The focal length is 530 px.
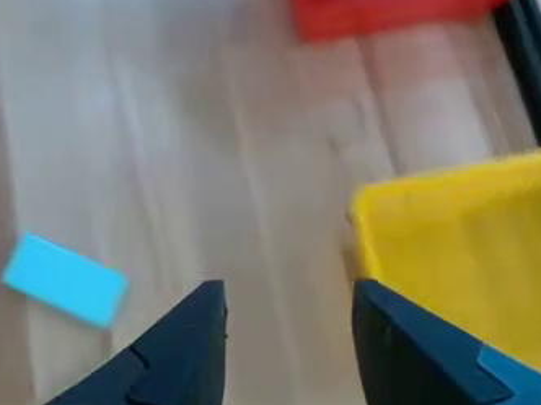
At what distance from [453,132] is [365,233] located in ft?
0.393

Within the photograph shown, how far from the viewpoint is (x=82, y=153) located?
0.308 metres

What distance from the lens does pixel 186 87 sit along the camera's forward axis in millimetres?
326

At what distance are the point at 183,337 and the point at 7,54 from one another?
0.306 metres

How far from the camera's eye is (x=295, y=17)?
0.343 m

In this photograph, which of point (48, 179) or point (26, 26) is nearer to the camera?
point (48, 179)

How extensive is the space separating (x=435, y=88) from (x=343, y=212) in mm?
104

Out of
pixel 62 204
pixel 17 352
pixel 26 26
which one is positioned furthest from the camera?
pixel 26 26

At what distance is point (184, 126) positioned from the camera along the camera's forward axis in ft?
1.048

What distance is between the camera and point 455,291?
30.9 cm

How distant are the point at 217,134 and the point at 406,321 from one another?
249 mm

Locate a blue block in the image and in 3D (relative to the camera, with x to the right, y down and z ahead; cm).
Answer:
(64,278), at (-11.0, 4.1, 27.5)

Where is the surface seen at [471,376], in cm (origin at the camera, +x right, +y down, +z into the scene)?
(2.5, 2.2, 6.6)

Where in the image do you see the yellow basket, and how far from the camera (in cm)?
(496,226), 32.0 cm

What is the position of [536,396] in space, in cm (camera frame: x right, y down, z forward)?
(3.0, 2.2, 6.2)

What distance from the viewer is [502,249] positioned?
0.317 m

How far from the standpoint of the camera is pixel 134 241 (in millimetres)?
298

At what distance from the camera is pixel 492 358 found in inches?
2.81

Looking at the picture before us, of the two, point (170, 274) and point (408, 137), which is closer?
point (170, 274)
